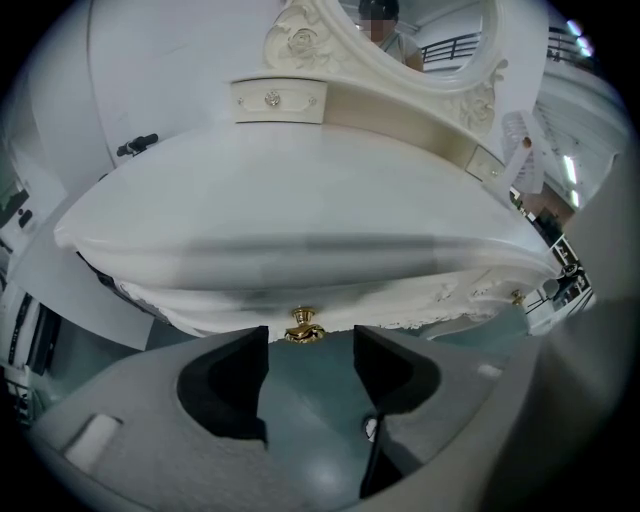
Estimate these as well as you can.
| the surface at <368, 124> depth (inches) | 12 |
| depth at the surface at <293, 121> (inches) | 9 |
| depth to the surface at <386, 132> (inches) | 12 |
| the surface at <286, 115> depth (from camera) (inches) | 8 |
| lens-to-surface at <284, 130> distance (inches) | 7 |
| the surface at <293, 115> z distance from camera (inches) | 8 |
